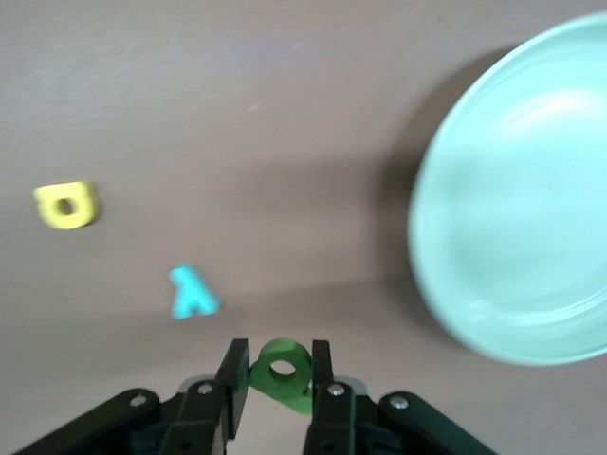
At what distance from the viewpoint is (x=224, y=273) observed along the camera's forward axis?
0.733ft

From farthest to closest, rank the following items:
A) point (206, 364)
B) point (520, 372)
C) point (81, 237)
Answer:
point (520, 372) > point (206, 364) > point (81, 237)

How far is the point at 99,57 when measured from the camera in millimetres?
187

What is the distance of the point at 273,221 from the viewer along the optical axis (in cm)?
21.8

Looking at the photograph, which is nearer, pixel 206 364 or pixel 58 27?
pixel 58 27

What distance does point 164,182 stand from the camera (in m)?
0.21

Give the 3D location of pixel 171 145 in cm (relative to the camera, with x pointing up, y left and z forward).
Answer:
(4.6, 7.4, 20.1)

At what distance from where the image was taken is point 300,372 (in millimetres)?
146

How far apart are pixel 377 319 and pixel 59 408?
21.7cm

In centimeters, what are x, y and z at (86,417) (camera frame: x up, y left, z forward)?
(-5.3, 6.2, 10.3)

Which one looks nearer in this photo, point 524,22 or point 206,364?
point 524,22

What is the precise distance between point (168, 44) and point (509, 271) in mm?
240

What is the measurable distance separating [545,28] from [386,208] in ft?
0.43

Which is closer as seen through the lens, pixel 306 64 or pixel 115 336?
pixel 306 64

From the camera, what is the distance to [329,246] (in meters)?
0.23

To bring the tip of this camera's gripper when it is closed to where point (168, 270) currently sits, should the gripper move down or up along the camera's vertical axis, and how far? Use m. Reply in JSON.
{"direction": "up", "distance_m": 0.035}

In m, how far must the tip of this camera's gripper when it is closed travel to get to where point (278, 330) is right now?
0.07

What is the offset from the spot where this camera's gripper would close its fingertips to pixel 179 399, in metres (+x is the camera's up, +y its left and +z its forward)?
(0.004, 0.031, -0.044)

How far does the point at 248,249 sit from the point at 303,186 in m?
0.05

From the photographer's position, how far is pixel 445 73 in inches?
7.99

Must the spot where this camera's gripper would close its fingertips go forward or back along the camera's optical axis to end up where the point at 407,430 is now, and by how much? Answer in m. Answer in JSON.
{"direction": "back", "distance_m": 0.066}

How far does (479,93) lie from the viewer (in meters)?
0.19

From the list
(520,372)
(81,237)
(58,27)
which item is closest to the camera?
(58,27)

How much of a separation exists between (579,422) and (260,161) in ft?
1.01

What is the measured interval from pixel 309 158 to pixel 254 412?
177mm

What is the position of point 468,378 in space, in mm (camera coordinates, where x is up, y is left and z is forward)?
(-107, -116, 260)

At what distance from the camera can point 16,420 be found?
0.24 m
